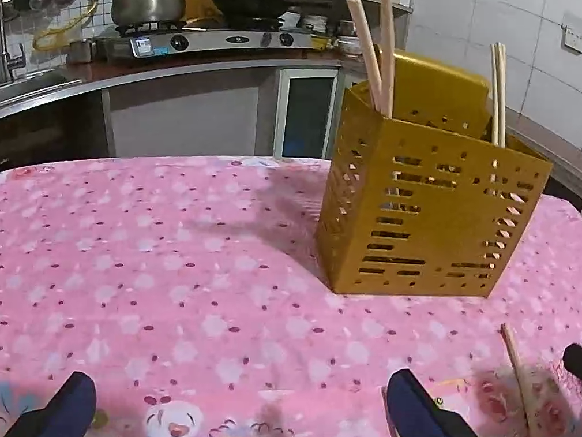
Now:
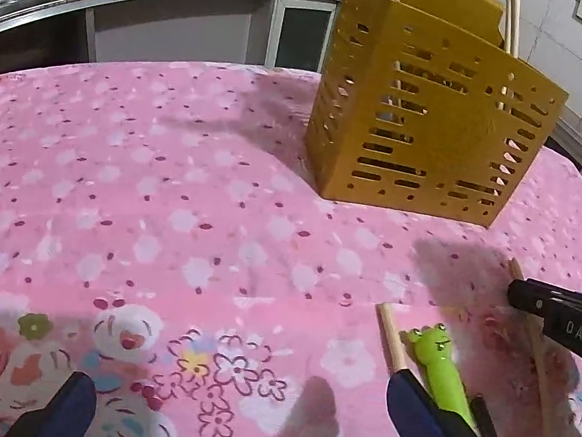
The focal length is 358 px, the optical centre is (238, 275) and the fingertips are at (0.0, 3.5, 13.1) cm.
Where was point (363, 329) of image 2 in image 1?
[370, 410]
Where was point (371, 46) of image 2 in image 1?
[369, 162]
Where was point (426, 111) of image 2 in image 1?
[421, 210]
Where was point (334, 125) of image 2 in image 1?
[340, 229]
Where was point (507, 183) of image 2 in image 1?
[501, 255]
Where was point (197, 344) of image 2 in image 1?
[233, 432]
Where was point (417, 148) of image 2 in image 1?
[415, 242]
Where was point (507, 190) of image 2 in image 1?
[502, 261]
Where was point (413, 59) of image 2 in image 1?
[406, 167]
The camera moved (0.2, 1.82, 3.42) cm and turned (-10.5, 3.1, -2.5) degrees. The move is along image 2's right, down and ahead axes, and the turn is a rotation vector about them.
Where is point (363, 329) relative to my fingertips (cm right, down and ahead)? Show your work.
Match in image 1: (370, 410)
Lens distortion: too large to triangulate
Depth ~ 16.2 cm
Right of the camera ~ 6.0 cm
Down from the camera ~ 2.6 cm
Offset = (right, down, depth) - fingertips = (6.0, 2.6, 16.2) - (0.0, 3.5, 13.1) = (6.0, -0.9, 3.1) cm
Would closing now pinch that exact spot? no
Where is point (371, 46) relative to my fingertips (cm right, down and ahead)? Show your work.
Match in image 1: (369, 162)
Lens distortion: too large to triangulate
Depth ~ 14.1 cm
Right of the camera ~ 6.5 cm
Down from the camera ~ -11.3 cm
Offset = (right, down, depth) - fingertips = (6.5, -11.3, 14.1) - (0.0, 3.5, 13.1) = (6.5, -14.8, 1.0) cm
Would closing now pinch that exact spot? no
